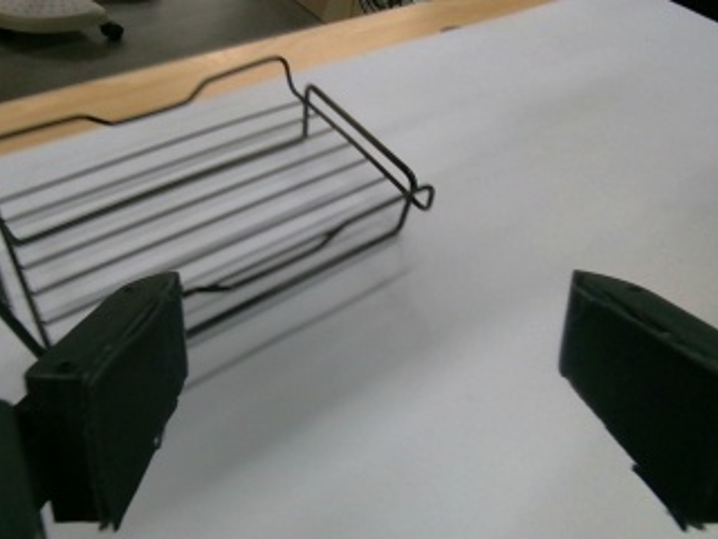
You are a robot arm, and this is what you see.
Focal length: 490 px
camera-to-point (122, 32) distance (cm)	154.9
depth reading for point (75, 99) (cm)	37.8
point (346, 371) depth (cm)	24.0
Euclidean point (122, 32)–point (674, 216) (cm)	173.5
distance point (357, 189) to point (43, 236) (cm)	19.3
